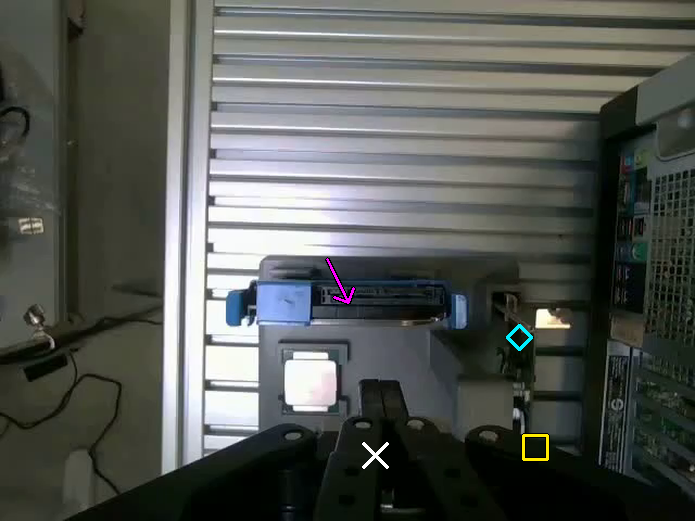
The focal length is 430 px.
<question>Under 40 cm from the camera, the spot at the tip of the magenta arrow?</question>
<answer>yes</answer>
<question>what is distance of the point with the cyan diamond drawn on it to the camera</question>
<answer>29.1 cm</answer>
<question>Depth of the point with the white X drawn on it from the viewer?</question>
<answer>9.3 cm</answer>
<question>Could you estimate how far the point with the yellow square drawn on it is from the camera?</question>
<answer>9.5 cm</answer>
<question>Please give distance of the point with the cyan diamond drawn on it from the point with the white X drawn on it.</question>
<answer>22.8 cm</answer>
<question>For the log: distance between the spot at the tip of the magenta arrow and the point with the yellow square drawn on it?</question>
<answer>12.4 cm</answer>
